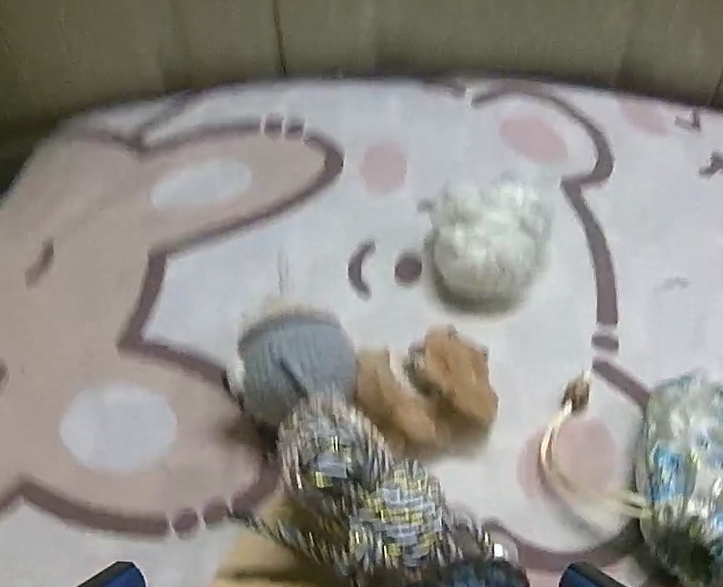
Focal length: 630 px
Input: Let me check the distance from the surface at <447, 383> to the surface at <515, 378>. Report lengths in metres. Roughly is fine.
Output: 0.05 m
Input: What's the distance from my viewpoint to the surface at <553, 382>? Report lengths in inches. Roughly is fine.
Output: 12 in
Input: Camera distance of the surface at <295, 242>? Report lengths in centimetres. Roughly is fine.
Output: 39 cm
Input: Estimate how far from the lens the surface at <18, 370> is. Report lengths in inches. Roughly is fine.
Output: 13 in
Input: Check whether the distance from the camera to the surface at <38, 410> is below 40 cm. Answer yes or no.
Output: yes
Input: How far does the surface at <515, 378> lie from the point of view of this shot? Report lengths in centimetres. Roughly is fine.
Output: 31 cm
